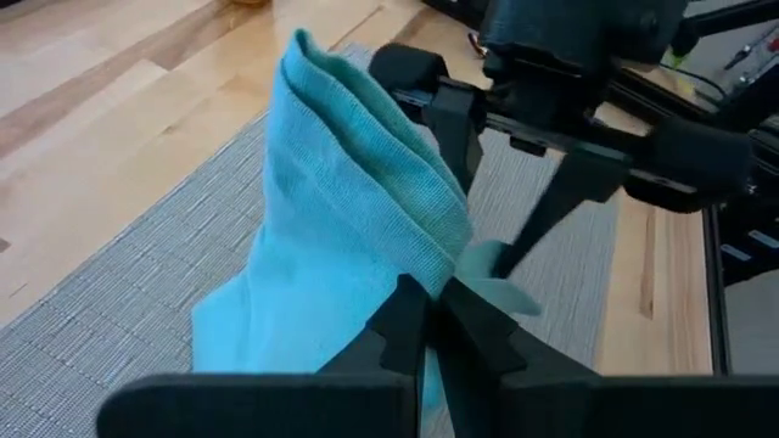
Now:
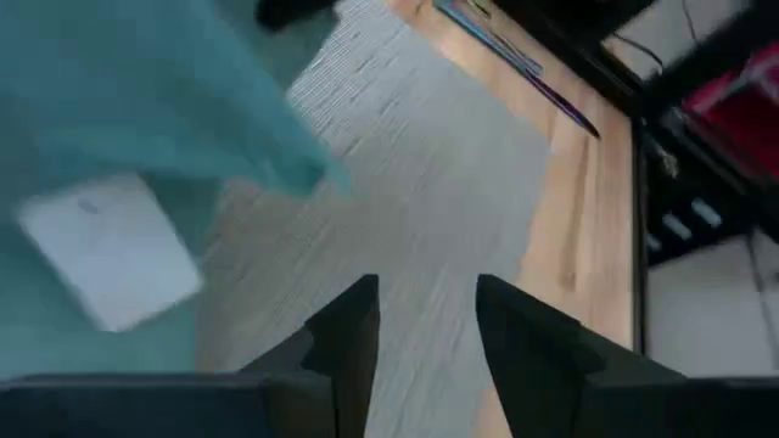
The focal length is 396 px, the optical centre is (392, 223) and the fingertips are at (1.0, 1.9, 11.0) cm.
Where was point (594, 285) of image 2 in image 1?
[670, 313]
